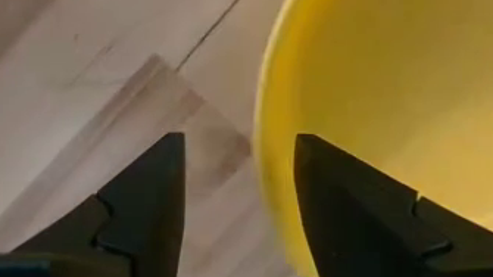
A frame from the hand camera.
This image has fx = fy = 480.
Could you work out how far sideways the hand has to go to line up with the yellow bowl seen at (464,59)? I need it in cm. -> right: 7.1 centimetres
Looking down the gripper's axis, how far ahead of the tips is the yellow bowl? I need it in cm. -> 3.9 centimetres
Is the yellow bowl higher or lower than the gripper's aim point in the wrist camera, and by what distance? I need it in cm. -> up: 1.1 centimetres
